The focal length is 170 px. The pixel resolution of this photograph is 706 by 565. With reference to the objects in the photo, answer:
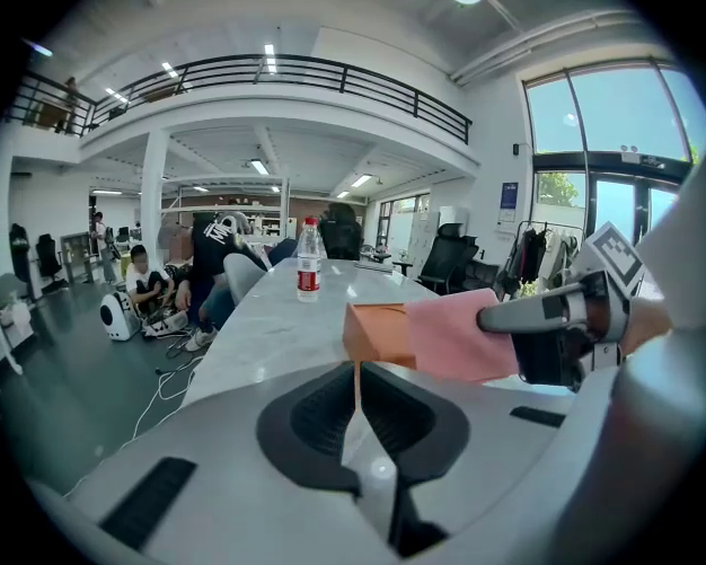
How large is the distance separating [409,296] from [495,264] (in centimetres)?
267.5

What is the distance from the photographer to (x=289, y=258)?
99.3 cm

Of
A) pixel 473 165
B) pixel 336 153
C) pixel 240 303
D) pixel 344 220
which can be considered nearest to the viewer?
pixel 240 303

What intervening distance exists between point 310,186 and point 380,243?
116.09 inches

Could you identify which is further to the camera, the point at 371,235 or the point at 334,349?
the point at 371,235

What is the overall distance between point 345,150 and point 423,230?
94.00 inches

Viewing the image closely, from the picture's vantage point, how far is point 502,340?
129mm

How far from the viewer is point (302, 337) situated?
31.2cm

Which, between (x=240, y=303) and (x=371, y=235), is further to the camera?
(x=371, y=235)

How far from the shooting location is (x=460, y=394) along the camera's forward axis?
0.199 ft

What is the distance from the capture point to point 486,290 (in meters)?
0.156

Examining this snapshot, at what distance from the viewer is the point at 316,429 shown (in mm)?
66

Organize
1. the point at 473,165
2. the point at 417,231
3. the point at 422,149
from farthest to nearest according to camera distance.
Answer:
1. the point at 417,231
2. the point at 473,165
3. the point at 422,149

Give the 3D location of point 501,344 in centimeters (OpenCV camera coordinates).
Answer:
(14.3, 6.1, 12.8)

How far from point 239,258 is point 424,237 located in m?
3.652

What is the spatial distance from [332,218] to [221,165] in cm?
434.4

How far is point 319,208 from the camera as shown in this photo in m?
5.317

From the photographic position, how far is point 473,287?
252.5 cm

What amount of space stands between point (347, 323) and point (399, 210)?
536.3 centimetres

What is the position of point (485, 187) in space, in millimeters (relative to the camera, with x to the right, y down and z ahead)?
(2398, -1711, 2366)

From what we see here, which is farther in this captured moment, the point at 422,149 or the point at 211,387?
the point at 422,149

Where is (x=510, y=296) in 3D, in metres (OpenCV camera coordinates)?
(2.615, 0.237, 2.230)

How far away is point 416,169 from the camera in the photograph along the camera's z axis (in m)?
3.406
